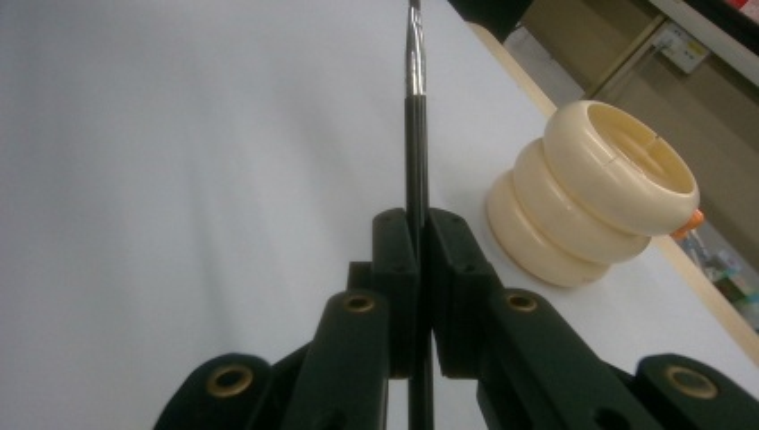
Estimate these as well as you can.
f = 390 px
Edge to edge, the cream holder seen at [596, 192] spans 12.8 centimetres.
